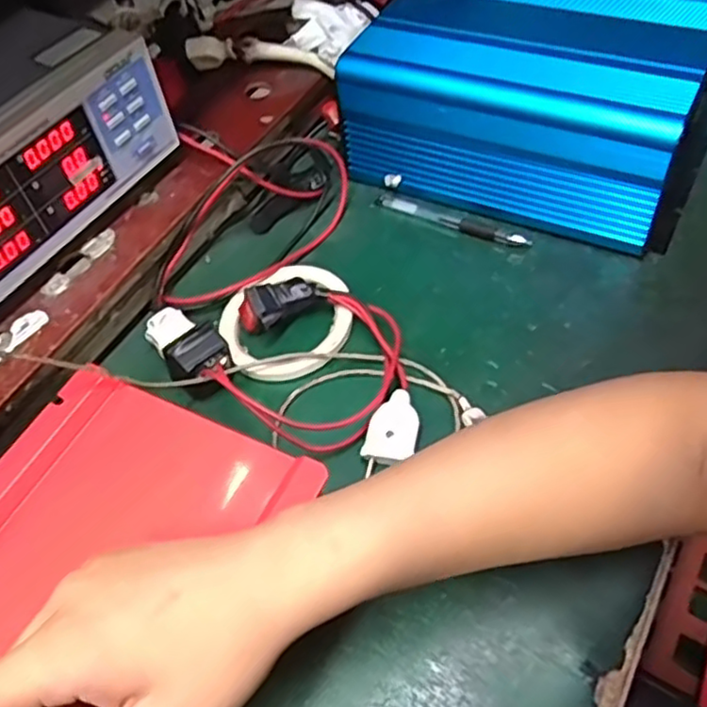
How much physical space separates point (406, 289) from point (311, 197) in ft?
0.409

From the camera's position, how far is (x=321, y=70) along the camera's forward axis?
586mm

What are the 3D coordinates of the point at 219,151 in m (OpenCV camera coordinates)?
(-0.104, -0.157, 0.529)

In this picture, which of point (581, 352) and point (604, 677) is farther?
point (581, 352)

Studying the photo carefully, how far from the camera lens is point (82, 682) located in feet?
0.814

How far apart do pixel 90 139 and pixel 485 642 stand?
1.287ft

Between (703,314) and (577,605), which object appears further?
(703,314)

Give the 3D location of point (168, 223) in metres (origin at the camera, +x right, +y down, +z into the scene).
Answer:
(-0.136, -0.095, 0.501)

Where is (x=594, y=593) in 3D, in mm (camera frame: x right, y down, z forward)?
(132, 131, 371)

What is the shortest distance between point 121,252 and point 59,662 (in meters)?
0.304

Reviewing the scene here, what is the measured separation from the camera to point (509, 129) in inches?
18.94

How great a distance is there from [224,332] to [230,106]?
219 millimetres

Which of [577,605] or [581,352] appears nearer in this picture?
[577,605]

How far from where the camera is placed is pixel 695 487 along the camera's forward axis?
0.326m

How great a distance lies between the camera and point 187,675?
0.258 meters

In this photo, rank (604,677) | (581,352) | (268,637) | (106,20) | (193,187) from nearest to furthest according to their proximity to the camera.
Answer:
(268,637), (604,677), (581,352), (193,187), (106,20)

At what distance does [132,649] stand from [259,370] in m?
0.239

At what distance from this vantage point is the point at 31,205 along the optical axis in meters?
0.430

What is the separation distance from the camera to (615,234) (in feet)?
1.653

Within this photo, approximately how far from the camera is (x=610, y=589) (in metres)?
0.371

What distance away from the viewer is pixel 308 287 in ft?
1.593

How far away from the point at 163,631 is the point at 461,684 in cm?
17.2

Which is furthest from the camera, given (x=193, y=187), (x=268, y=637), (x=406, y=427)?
(x=193, y=187)
